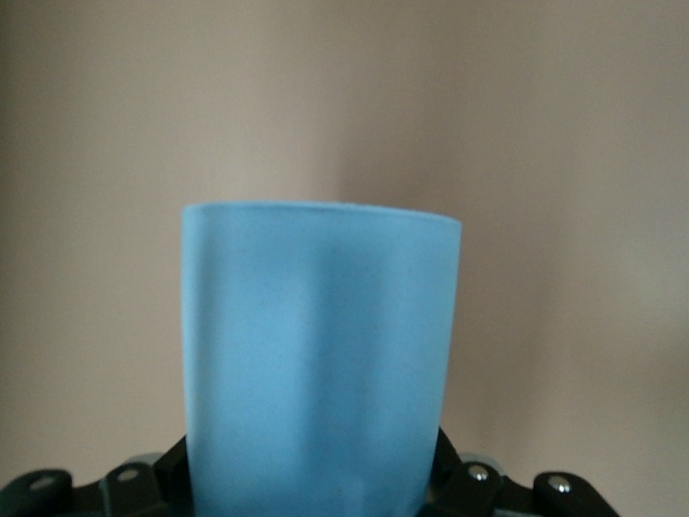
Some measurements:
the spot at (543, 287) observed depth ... 40.7 cm
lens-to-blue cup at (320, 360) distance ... 10.7 cm
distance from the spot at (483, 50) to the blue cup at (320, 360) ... 38.0 cm
